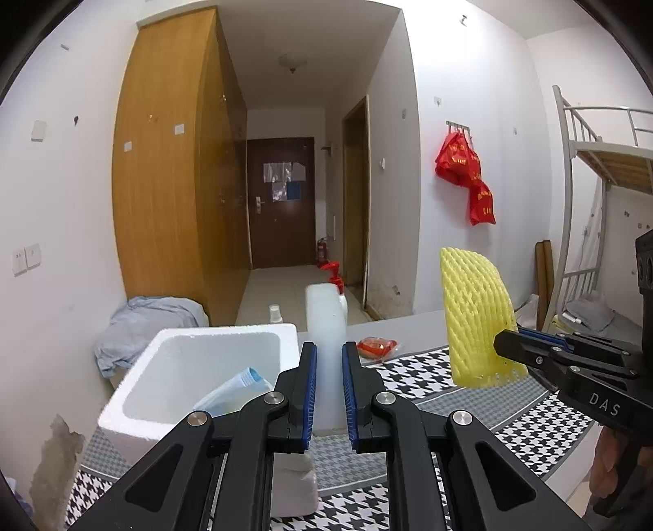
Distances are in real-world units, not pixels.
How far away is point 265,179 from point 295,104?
1.29 m

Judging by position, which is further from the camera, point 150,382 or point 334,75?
point 334,75

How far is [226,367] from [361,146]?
2794mm

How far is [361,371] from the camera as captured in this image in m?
0.10

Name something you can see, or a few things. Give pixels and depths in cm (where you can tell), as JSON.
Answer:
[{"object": "red-pump bottle", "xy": [338, 286]}, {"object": "translucent white foam block", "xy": [324, 326], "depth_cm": 14.2}, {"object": "bunk bed", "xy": [567, 184]}, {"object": "white styrofoam box", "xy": [135, 413], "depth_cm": 15.4}, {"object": "light blue soft packet", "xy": [232, 394], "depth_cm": 22.2}]

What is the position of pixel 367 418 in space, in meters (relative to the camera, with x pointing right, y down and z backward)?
(0.013, 0.044, -0.074)

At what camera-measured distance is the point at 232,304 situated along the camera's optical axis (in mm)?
2139

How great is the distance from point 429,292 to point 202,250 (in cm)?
142.3

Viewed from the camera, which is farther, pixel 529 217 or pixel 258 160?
pixel 258 160

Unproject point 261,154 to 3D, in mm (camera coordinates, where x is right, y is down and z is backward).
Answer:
(-1012, -1962, -3361)

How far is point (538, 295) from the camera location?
5.672 ft

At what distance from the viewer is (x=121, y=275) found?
1181 millimetres

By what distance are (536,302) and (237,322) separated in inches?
108.47

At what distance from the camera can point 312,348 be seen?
117 millimetres

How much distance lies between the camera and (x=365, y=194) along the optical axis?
2.31 metres

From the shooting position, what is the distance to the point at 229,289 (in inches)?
81.61

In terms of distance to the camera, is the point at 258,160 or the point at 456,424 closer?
the point at 456,424

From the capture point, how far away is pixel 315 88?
2.50 m
